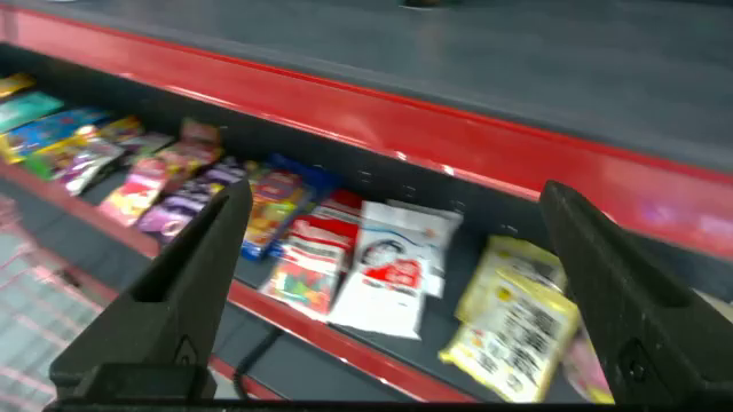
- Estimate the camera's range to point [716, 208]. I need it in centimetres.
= 18.5
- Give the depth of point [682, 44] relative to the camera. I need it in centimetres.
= 29.5
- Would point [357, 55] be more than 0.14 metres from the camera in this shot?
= Yep
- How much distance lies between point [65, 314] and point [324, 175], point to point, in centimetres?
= 98.3
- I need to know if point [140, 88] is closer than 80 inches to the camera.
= Yep
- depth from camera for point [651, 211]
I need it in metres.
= 0.197
